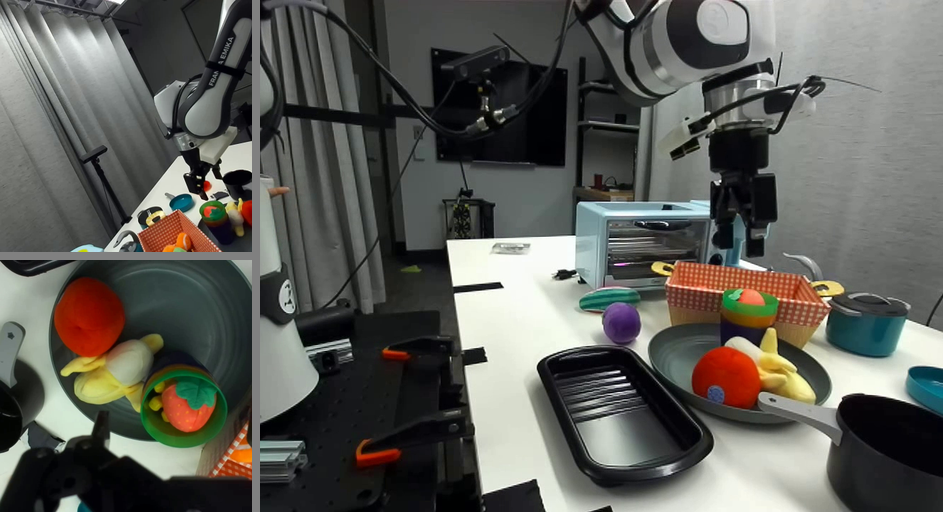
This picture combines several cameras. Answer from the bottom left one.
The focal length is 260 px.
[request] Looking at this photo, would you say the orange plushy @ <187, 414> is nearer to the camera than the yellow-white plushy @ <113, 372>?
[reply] Yes
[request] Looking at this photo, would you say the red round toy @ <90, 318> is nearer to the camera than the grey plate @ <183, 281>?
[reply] Yes
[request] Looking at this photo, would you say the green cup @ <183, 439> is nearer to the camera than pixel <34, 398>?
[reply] Yes
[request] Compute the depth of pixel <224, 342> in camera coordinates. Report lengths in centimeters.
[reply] About 31.5 centimeters from the camera.
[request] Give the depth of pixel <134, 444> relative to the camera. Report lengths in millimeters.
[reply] Depth: 404 millimeters.
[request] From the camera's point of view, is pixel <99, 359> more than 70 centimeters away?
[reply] No
